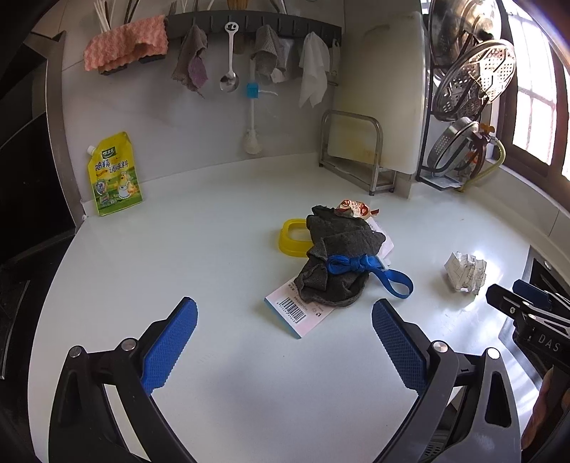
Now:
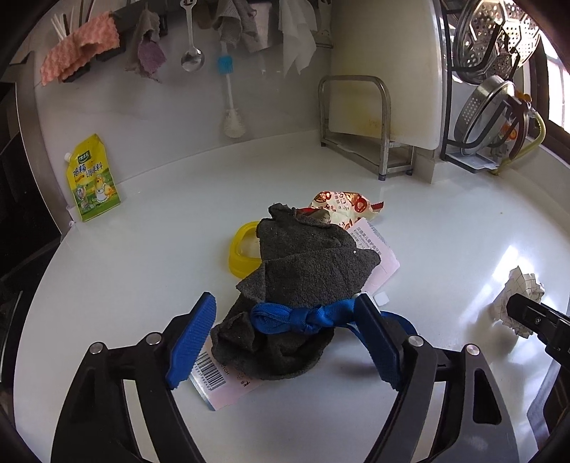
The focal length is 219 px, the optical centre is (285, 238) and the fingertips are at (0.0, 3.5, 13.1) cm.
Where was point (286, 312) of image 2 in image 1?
[347, 259]
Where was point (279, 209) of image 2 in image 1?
[320, 209]
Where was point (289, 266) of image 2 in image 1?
[338, 239]
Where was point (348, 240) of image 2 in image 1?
[367, 226]
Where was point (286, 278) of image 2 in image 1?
[338, 246]
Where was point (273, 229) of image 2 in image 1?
[321, 220]
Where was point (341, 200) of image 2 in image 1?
[354, 206]
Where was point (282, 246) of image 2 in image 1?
[329, 229]
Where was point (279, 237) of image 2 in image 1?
[326, 224]
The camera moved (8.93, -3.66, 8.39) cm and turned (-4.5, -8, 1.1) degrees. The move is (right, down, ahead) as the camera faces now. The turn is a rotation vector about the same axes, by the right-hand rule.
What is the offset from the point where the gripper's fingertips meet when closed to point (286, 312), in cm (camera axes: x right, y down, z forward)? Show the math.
In image 1: (347, 259)
Lens distortion: small
Without the rotation = (347, 259) rotated by (4.5, 8, -1.1) degrees = (382, 241)
Disparity in x = 382 − 286 = 96 px
Pixels from centre = 382 − 285 = 97 px
Depth = (focal length × move right − pixels from centre × move ahead) ÷ disparity = (219 × 8.93 − 97 × 8.39) ÷ 96 = (1955.67 − 813.83) ÷ 96 = 1141.84 ÷ 96 = 11.9 cm
Right of the camera ≈ 0.1 cm
Down from the camera ≈ 4.2 cm
Offset = (right, down, depth) − fingertips = (0.1, 4.2, 11.9) − (0.0, 3.5, 13.1) = (0.1, 0.7, -1.2) cm
Between the fingers? yes
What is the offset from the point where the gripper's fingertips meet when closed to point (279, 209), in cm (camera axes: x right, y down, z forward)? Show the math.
In image 1: (320, 209)
Lens distortion: small
Without the rotation = (320, 209) rotated by (4.5, 8, -1.1) degrees = (352, 189)
Disparity in x = 352 − 279 = 73 px
Pixels from centre = 352 − 285 = 67 px
Depth = (focal length × move right − pixels from centre × move ahead) ÷ disparity = (219 × 8.93 − 67 × 8.39) ÷ 73 = (1955.67 − 562.13) ÷ 73 = 1393.54 ÷ 73 = 19.1 cm
Right of the camera = (x − centre x) × depth ÷ focal length = (279 − 285) × 19.1 ÷ 219 = -0.5 cm
Down from the camera = (y − centre y) × depth ÷ focal length = (209 − 238) × 19.1 ÷ 219 = -2.5 cm
Offset = (right, down, depth) − fingertips = (-0.5, -2.5, 19.1) − (0.0, 3.5, 13.1) = (-0.5, -6.0, 6.0) cm
Between the fingers? no
